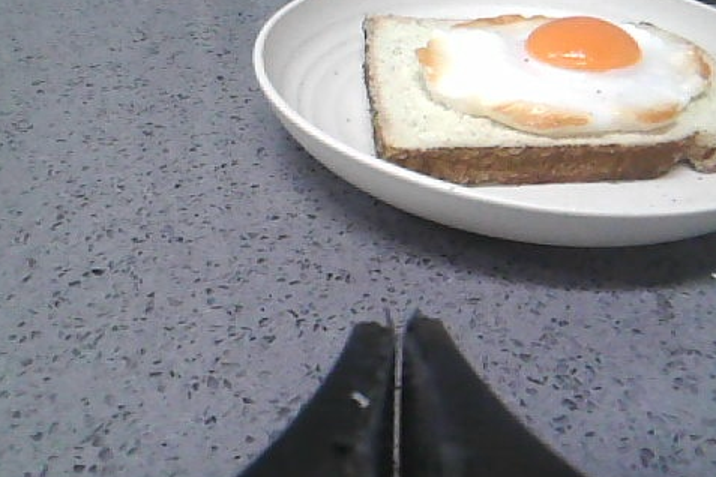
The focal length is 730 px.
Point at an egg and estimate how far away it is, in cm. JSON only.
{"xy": [542, 74], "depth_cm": 25.6}
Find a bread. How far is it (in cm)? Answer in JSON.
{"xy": [427, 137], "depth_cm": 23.3}
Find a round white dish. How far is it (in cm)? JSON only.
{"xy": [309, 51], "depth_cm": 29.6}
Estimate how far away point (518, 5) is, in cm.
34.6
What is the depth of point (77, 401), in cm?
16.4
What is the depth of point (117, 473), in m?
0.15
